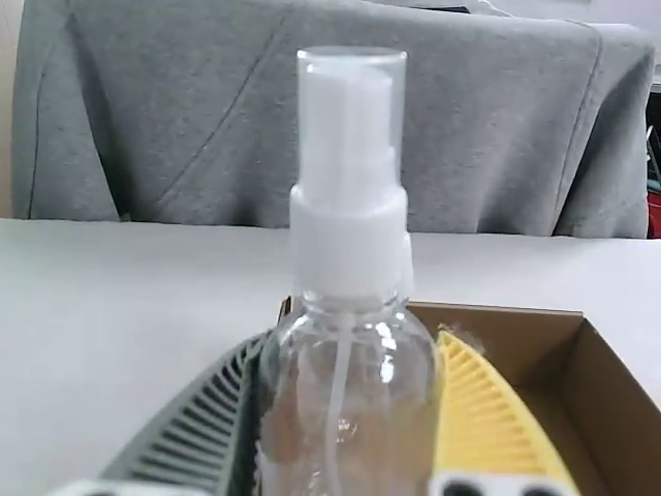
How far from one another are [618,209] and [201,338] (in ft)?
1.216

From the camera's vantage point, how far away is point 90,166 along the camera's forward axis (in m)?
0.362

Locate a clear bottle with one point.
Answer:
(348, 270)

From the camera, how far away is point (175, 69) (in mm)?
329

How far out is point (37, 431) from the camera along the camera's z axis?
8.38 inches

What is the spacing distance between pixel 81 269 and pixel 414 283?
0.233m

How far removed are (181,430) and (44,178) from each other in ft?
1.146

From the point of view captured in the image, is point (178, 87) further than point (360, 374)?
Yes

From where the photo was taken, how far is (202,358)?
0.855 ft

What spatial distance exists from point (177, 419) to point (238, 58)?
289mm

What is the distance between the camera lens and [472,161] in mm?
380

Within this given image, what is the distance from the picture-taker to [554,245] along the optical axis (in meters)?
0.414

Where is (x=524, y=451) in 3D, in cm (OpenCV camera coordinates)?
(3.4, 3.6, 8.3)

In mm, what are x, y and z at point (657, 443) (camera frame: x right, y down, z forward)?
(134, 80, 190)

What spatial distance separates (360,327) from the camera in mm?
95

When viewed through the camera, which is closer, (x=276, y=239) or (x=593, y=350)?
(x=593, y=350)

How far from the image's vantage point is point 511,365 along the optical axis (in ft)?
0.839
